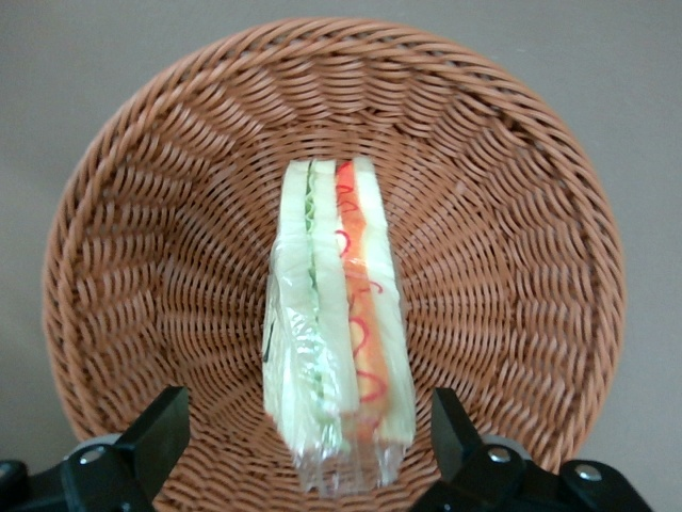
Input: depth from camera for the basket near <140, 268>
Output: Approximately 23.9 centimeters.
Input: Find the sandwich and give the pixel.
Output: <336, 321>
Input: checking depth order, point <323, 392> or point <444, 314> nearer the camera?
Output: Point <323, 392>.
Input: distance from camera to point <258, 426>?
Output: Approximately 25.9 centimeters.
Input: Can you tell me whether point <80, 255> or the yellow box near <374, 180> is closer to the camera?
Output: Yellow box not found.
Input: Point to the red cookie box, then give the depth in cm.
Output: Not in this picture.
